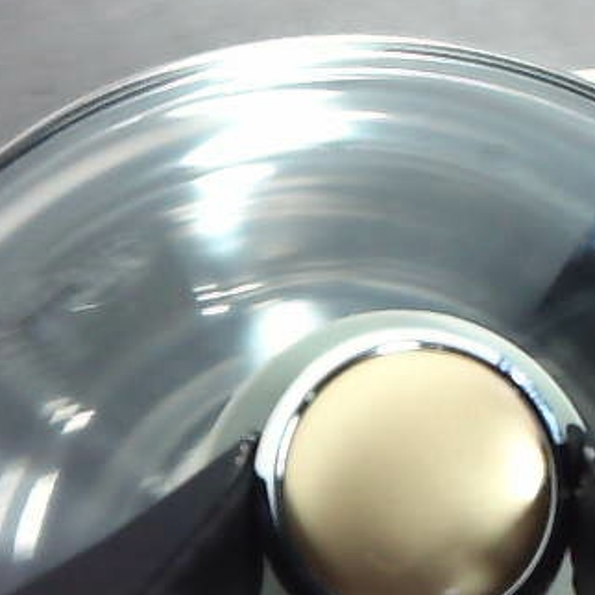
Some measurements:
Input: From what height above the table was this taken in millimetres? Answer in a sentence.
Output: It's 321 mm up.
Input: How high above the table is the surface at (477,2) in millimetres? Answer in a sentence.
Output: Its height is 0 mm.
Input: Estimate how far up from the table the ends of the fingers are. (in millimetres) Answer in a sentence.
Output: I'd estimate 189 mm.
